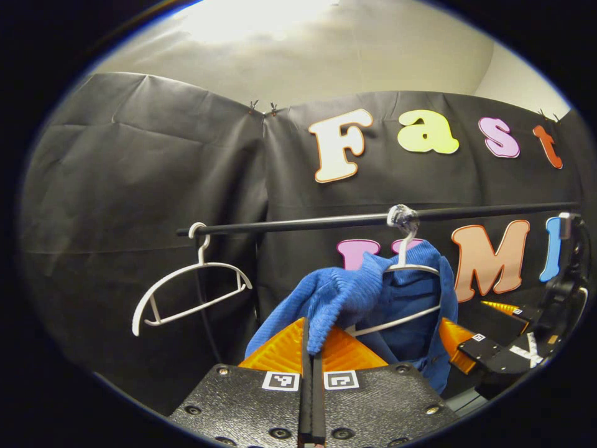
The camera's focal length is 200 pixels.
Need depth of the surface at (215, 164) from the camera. 64.2 centimeters
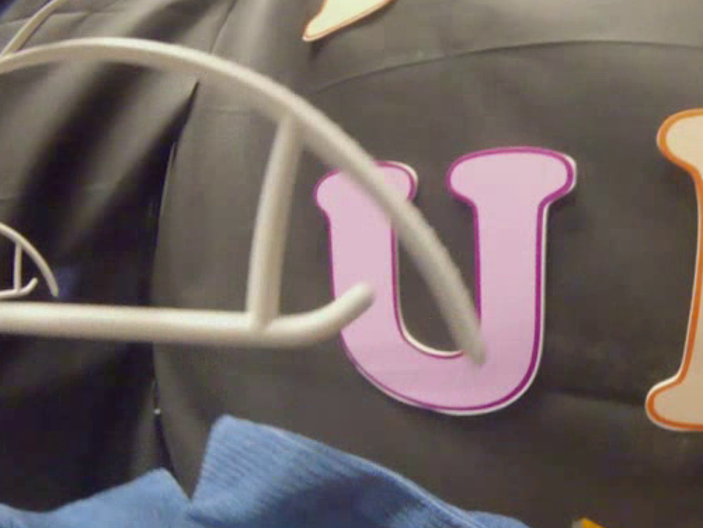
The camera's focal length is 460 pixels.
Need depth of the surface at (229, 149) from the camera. 61.5 centimeters
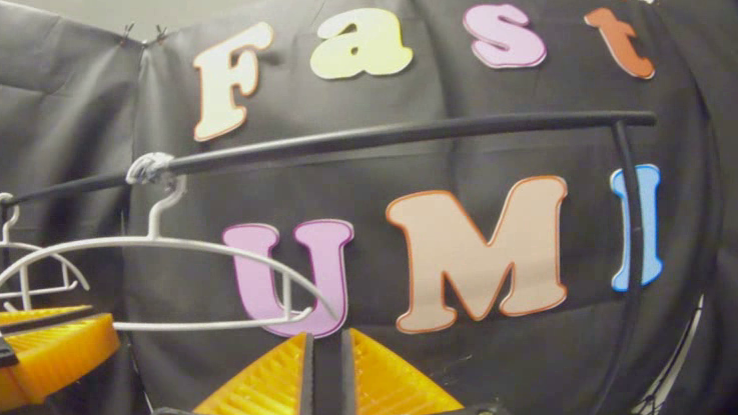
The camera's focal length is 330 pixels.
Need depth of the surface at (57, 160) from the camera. 46.9 centimeters
